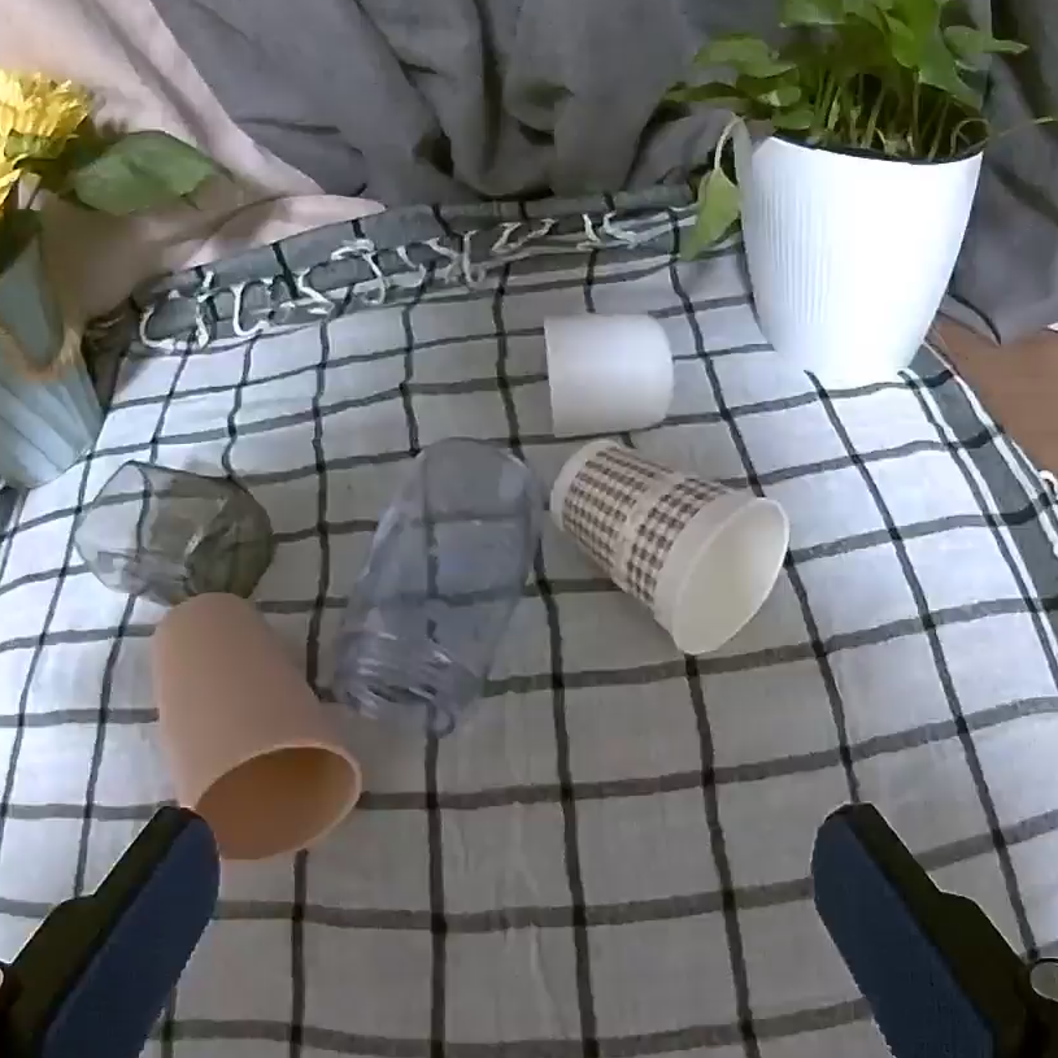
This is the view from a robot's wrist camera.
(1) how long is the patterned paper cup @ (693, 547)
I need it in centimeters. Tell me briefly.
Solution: I'd say 11 cm.
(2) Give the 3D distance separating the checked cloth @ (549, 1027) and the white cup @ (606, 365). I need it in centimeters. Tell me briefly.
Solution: Looks like 31 cm.
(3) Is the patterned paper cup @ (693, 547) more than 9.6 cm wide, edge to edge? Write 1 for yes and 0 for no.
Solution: 0
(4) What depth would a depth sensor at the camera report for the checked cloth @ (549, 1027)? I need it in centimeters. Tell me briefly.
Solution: I'd say 27 cm.
